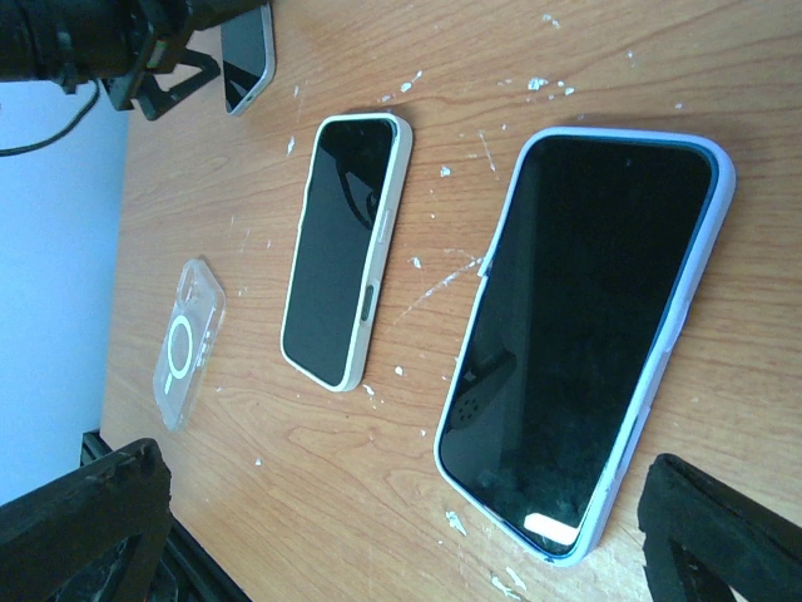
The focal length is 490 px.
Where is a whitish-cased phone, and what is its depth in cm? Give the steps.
Location: (341, 245)
Endpoints: (315, 380), (369, 113)
Size in the image = sqrt((369 - 315)**2 + (380 - 113)**2) = 272 px
Actual size ~ 15.1 cm
Depth = focal length * actual size / size in the image = 490 * 15.1 / 272 = 27.2 cm
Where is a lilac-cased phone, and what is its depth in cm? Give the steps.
Location: (589, 340)
Endpoints: (492, 520), (643, 132)
Size in the image = sqrt((643 - 492)**2 + (520 - 132)**2) = 416 px
Actual size ~ 15.1 cm
Depth = focal length * actual size / size in the image = 490 * 15.1 / 416 = 17.8 cm
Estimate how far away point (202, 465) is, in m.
0.413
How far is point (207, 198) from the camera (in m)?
0.440
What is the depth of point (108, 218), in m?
0.701
